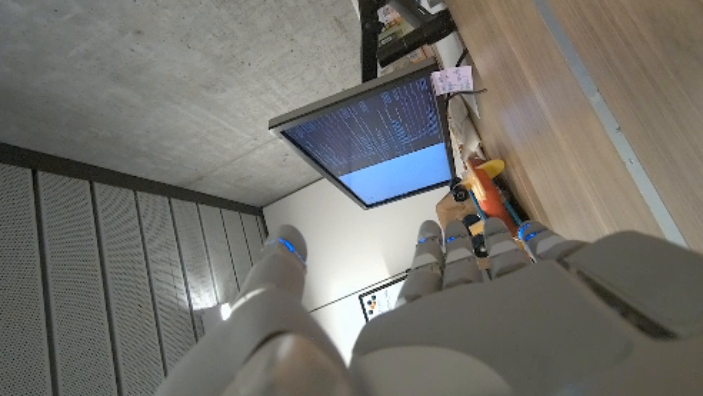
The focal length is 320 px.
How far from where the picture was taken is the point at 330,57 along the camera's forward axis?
145.7 centimetres

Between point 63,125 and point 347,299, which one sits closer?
point 63,125

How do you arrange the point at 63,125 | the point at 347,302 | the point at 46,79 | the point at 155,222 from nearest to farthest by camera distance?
the point at 46,79 → the point at 63,125 → the point at 155,222 → the point at 347,302

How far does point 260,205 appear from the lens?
267.5cm

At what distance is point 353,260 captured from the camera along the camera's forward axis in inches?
92.57

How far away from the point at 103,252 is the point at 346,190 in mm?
1186

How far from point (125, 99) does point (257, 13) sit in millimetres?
635

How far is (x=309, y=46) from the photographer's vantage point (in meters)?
1.374

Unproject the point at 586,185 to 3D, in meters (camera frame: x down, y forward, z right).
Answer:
(-0.012, 0.307, 0.246)

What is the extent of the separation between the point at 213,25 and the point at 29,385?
1.249 m

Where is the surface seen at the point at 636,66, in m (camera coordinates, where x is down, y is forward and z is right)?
(-0.077, 0.186, 0.183)

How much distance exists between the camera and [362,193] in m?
1.137

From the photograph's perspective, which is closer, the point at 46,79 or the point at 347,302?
the point at 46,79

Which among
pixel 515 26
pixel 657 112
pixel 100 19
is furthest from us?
pixel 100 19

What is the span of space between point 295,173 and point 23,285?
140.5 centimetres

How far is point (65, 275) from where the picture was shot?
1.359m

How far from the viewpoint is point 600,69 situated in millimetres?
221

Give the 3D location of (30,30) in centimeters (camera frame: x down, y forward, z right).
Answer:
(-44.8, 104.5, -92.9)

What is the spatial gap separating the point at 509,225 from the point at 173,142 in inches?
62.36

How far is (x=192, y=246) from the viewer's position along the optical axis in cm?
197.3

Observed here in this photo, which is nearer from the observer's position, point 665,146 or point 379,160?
point 665,146

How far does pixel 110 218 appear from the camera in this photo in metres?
1.618

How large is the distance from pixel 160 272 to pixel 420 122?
1.580m
